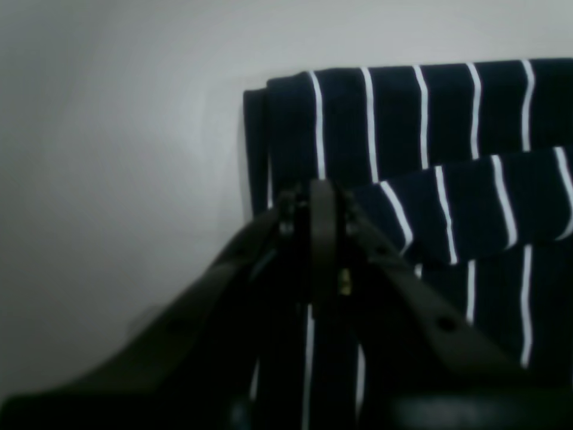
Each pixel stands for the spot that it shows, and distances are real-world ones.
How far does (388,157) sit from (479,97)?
2.48 inches

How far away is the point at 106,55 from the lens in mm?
178

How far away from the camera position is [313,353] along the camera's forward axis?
0.144 metres

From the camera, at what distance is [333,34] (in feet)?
0.572

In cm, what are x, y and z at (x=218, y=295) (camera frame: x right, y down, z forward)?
(-1.4, 1.7, 7.1)

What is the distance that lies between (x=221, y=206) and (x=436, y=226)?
0.352 ft

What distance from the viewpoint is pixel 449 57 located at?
17.1 centimetres

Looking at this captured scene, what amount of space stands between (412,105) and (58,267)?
200mm

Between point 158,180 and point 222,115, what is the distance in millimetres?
47

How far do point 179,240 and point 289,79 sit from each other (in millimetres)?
99

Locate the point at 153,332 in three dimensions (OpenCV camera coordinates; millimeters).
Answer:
(-25, 22, 62)

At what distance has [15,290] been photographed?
0.174m

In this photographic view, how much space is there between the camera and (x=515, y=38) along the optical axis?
169 millimetres

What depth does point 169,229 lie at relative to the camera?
0.559ft

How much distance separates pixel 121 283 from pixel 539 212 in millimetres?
218

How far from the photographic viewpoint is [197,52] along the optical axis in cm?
17.6

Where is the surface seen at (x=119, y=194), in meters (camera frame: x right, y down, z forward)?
(-0.085, -0.010, 0.173)

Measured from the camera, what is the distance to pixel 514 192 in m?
0.161
